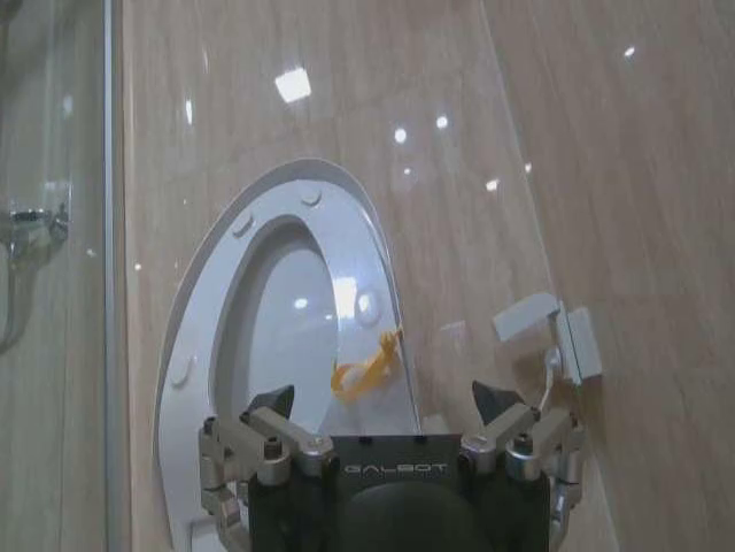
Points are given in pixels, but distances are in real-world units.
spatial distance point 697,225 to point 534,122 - 41cm.
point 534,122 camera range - 68cm.
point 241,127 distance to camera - 98cm.
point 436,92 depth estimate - 88cm.
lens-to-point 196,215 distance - 96cm.
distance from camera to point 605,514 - 64cm.
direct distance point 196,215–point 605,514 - 101cm.
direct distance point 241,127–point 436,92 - 51cm.
